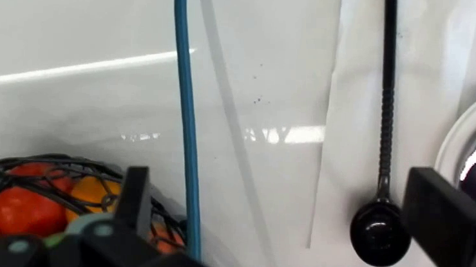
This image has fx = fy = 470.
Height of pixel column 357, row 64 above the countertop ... 0.0 centimetres
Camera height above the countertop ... 33.5 centimetres
